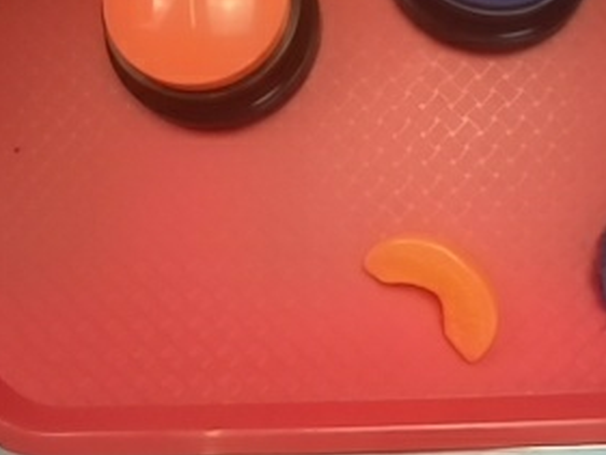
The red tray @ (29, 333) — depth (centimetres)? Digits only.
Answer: 29.9
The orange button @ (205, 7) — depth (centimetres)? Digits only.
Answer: 26.6
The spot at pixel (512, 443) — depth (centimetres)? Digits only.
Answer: 26.3
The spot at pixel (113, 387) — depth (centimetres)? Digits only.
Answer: 29.4
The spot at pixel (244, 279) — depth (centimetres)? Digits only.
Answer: 29.1
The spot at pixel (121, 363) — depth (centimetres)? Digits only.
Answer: 29.4
